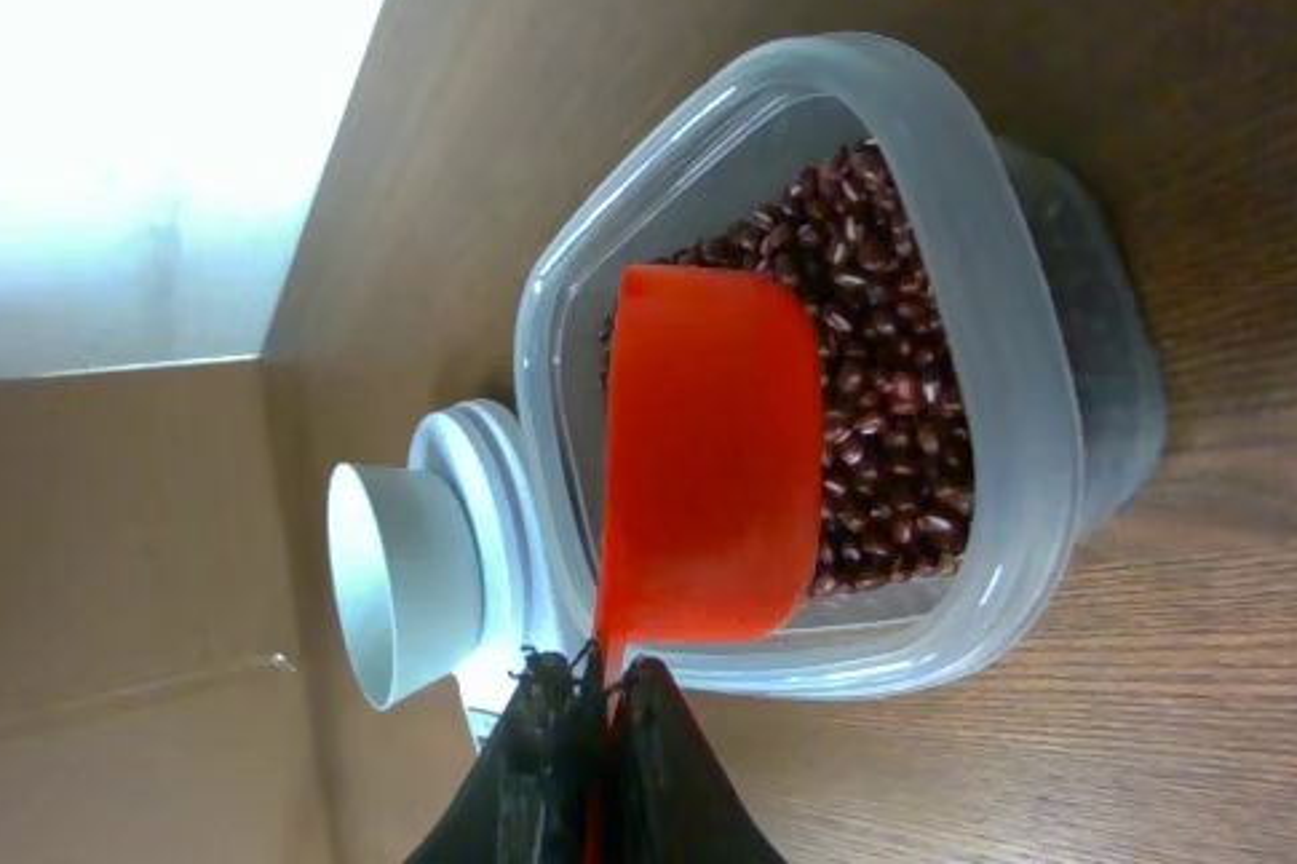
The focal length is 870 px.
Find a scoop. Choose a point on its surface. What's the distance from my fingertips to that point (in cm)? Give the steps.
Where the fingertips would meet: pixel (611, 700), depth ~ 9.5 cm
Scoop: pixel (712, 525), depth ~ 9.3 cm
Ahead = object depth - fingertip depth = 9.3 - 9.5 = -0.2 cm
Right of the fingertips ~ 1.1 cm
Down from the fingertips ~ -1.9 cm
Distance = sqrt(ahead**2 + right**2 + down**2) = sqrt((-0.2)**2 + 1.1**2 + (-1.9)**2) = 2.2 cm
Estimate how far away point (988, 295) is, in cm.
12.1
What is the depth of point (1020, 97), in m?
0.193
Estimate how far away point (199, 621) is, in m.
1.104
